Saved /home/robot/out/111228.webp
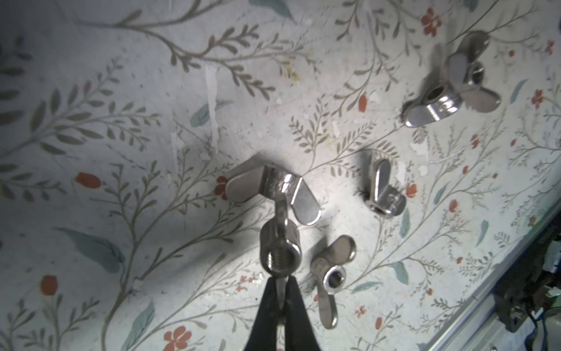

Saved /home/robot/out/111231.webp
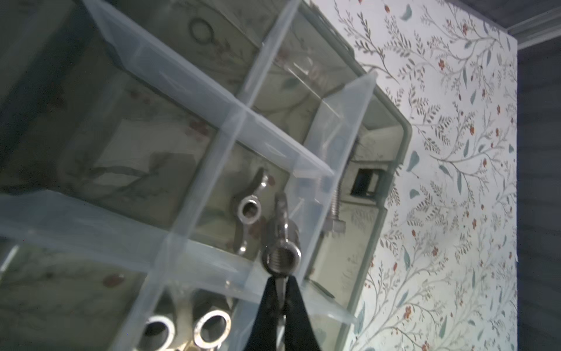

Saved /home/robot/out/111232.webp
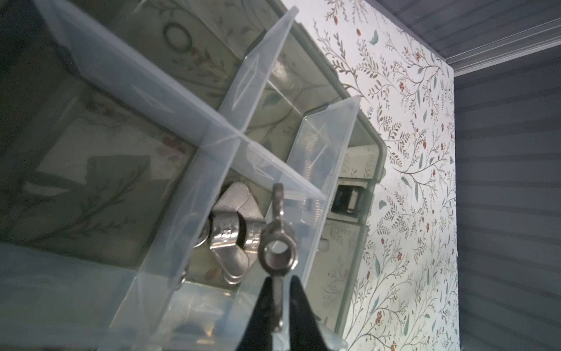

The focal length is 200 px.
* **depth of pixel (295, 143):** 17 cm
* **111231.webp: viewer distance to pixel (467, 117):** 32 cm
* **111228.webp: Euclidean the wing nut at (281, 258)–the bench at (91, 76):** 11 cm
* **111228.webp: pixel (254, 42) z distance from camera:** 11 cm
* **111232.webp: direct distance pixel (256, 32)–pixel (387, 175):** 25 cm
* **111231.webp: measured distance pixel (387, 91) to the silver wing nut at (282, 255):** 22 cm
